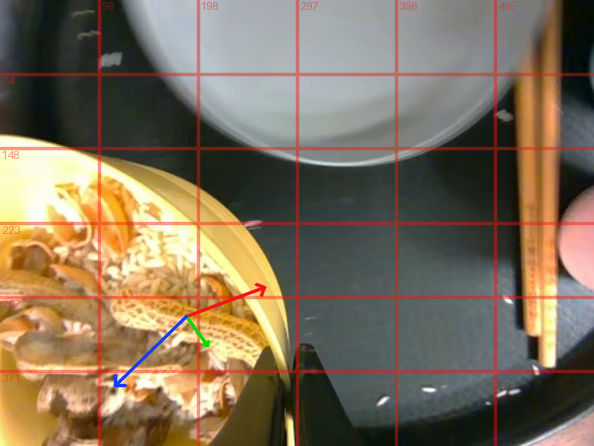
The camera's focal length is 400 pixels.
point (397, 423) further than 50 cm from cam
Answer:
no
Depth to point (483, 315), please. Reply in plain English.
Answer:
Roughly 22.4 cm from the viewpoint.
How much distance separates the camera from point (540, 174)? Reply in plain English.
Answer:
It's about 20.9 cm away.
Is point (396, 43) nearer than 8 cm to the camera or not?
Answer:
no
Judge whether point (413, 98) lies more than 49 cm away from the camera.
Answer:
no
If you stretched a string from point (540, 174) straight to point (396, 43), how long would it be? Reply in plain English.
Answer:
It comes to 10.0 cm.
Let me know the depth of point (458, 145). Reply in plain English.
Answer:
About 20.8 cm from the camera.
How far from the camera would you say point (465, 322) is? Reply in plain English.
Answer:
The camera is 22.4 cm from point (465, 322).
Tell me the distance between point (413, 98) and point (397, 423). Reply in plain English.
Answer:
18.0 cm or so.
